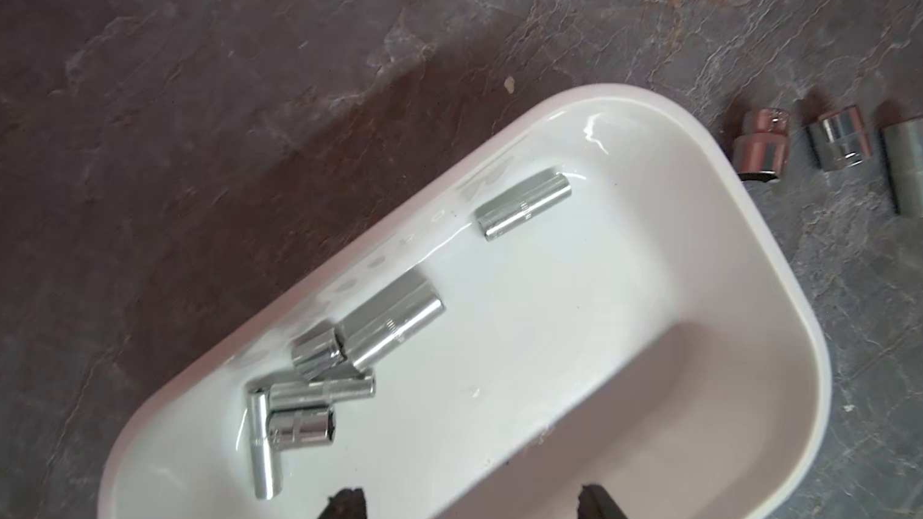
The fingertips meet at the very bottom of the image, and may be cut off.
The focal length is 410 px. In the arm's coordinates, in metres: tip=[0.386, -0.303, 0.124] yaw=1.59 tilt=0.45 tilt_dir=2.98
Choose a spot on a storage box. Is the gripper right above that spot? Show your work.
Storage box: pixel (713, 267)
Spot straight below the gripper: (451, 377)
Error right in the image ~ 0.113 m
Error up in the image ~ 0.052 m
Image right, in the arm's axes = (cos(yaw), sin(yaw)) = (cos(1.59), sin(1.59)) = (-0.019, 1.000)
Image up, in the arm's axes = (-sin(yaw), cos(yaw)) = (-1.000, -0.019)
Move = error right * image right + error up * image up = 0.113 * (-0.019, 1.000) + 0.052 * (-1.000, -0.019) = (-0.054, 0.112) m
New position = tip + move = (0.386, -0.303) + (-0.054, 0.112) = (0.332, -0.191) m
Length of the move = sqrt((-0.054)**2 + 0.112**2) = 0.124 m
Lined up (within 0.02 m)? 0.124 >= 0.02, so no
